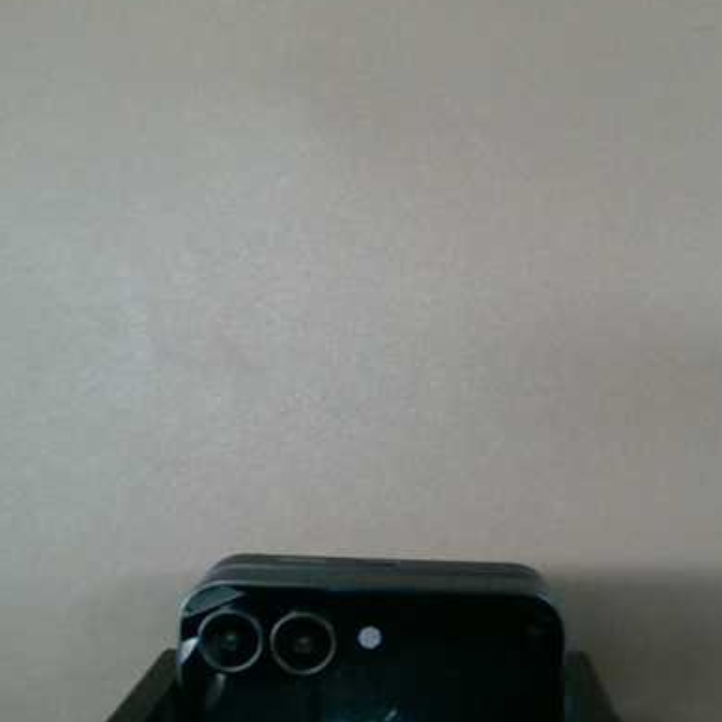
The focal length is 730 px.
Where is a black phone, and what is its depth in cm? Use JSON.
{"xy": [371, 700], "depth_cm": 13.3}
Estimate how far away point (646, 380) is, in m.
0.20
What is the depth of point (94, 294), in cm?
19.2
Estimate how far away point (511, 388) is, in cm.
19.5
